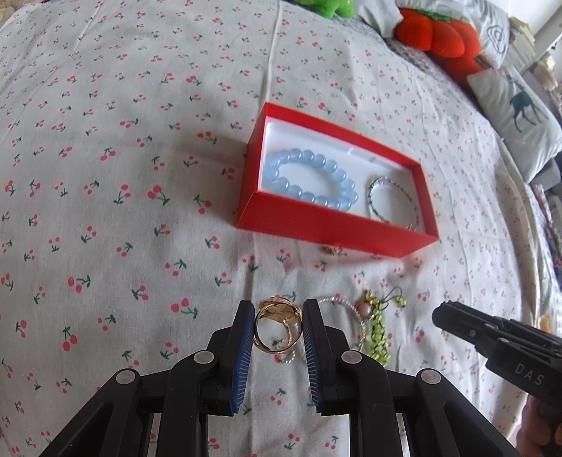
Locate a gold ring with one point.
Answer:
[276, 329]

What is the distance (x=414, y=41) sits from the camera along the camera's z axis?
1.849 ft

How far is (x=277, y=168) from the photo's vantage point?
7.64 inches

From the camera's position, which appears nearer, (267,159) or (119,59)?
(267,159)

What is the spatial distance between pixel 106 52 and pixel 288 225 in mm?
331

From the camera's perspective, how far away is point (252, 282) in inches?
7.59

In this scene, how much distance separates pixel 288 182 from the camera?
7.48 inches

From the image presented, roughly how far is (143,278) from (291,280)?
0.114 m

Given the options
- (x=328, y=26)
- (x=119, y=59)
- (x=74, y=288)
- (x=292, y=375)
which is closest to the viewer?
(x=74, y=288)

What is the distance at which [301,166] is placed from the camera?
20.9cm

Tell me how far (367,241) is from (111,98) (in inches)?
11.69

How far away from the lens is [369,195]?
0.229 metres

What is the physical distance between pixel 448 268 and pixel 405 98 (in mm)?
313

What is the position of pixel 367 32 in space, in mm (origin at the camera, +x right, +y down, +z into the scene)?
(239, -562, 519)

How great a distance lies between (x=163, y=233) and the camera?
176 millimetres

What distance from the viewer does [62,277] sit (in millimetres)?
135

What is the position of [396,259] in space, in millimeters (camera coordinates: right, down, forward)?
(122, 25, 256)
